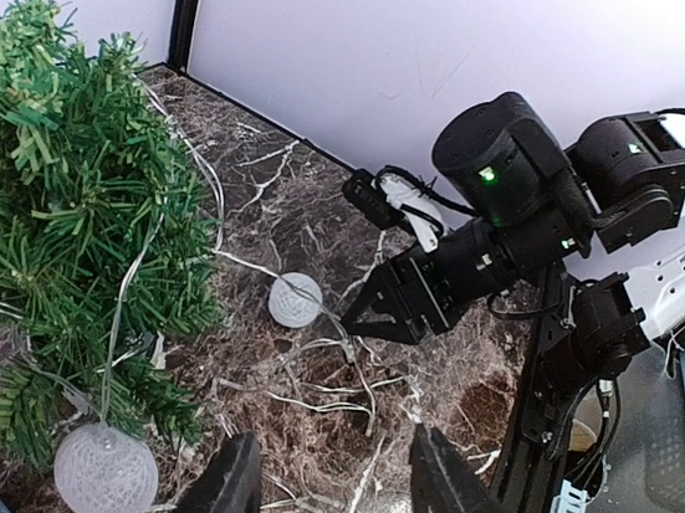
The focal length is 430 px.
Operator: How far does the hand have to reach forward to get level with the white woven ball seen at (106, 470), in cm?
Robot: 2.5 centimeters in the pointing direction.
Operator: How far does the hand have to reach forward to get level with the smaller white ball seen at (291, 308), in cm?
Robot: 25.4 centimeters in the pointing direction.
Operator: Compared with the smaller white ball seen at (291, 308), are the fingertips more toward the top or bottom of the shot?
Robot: The fingertips are closer to the bottom edge than the smaller white ball seen at (291, 308).
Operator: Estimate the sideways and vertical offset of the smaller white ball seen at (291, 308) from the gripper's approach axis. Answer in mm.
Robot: Shift 36 millimeters to the left and 138 millimeters down.
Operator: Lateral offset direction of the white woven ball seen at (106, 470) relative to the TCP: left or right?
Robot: Pretty sure it's left.
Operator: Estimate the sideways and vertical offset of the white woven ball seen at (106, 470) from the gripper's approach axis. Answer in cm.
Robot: The in-plane displacement from the gripper axis to the white woven ball seen at (106, 470) amounts to 9.5 centimeters to the left and 6.5 centimeters down.
